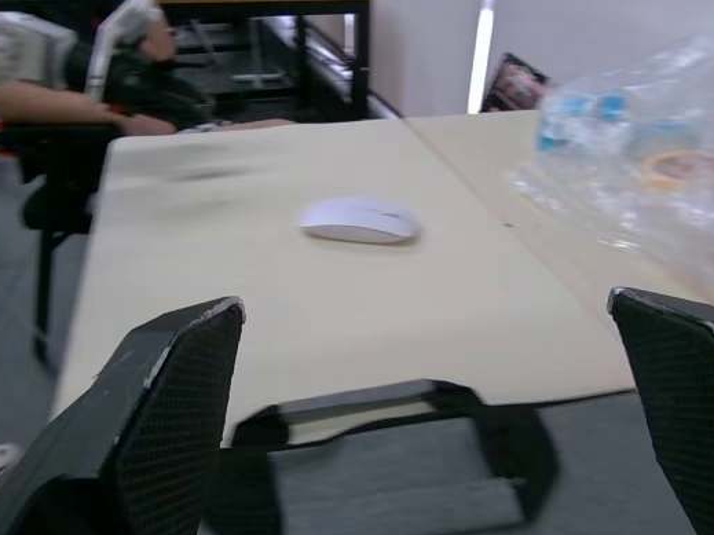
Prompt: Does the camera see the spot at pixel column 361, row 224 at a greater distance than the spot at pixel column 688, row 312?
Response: yes

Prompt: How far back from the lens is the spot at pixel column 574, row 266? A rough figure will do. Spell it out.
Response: four hundred sixty-seven millimetres

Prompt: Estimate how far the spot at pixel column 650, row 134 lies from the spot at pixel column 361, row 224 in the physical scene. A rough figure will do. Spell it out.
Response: three hundred seventy-nine millimetres

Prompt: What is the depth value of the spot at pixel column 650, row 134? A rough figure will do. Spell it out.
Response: six hundred thirteen millimetres

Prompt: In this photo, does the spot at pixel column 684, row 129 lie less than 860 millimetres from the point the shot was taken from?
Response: yes

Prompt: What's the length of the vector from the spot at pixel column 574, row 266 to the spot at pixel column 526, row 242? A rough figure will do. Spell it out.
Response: fifty millimetres

